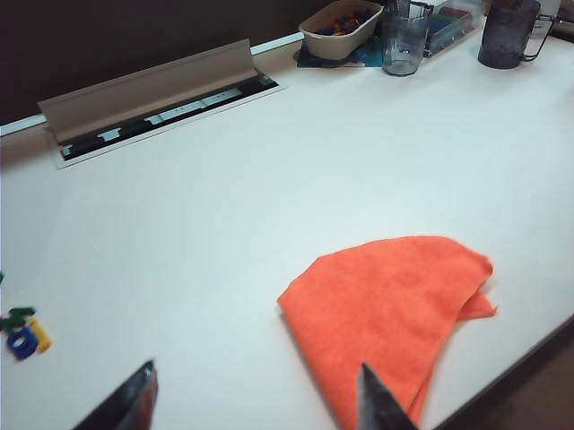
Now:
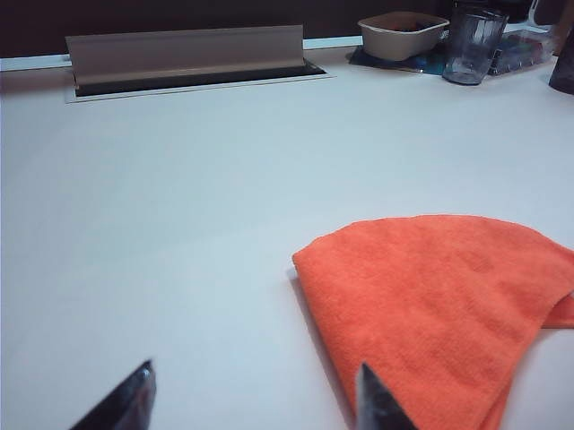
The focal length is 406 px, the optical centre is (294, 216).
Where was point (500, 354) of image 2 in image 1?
[422, 354]
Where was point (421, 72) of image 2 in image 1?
[363, 65]
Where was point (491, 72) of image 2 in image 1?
[425, 54]
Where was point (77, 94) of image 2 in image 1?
[65, 157]
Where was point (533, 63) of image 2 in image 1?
[464, 32]
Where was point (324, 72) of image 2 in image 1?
[275, 83]
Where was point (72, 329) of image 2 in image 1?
hidden
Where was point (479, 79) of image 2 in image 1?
[415, 66]
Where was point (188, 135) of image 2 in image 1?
[172, 186]
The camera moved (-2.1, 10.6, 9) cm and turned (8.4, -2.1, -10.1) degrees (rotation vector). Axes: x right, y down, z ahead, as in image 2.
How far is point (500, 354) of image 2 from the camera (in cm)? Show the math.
Match in image 1: (422, 354)
Lens distortion: small
Without the rotation = (422, 354) rotated by (-8.4, 2.1, 10.1) degrees = (414, 450)
Shift in y = 450 - 354 = 96 px
Pixels from centre = 450 - 216 = 234 px
Depth = (focal length * move down - pixels from centre * move ahead) / shift = (406 * 10.6 - 234 * 9) / 96 = (4303.6 - 2106) / 96 = 2197.6 / 96 = 22.9 cm
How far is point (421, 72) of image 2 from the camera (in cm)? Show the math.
Match in image 1: (363, 65)
Lens distortion: small
Without the rotation = (363, 65) rotated by (-8.4, 2.1, 10.1) degrees = (395, 144)
Shift in y = 144 - 72 = 72 px
Pixels from centre = 144 - 216 = -72 px
Depth = (focal length * move down - pixels from centre * move ahead) / shift = (406 * 10.6 - (-72) * 9) / 72 = (4303.6 - (-648)) / 72 = 4951.6 / 72 = 68.8 cm
